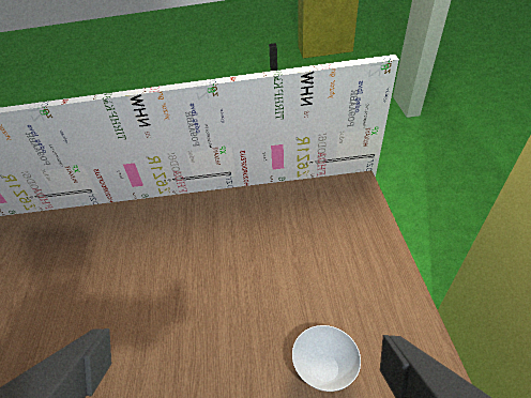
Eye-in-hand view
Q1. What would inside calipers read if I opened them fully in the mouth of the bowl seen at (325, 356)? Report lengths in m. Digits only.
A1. 0.10

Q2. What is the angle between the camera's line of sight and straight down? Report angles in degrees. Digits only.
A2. 46

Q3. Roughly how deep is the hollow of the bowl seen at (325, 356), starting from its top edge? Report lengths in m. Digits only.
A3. 0.04

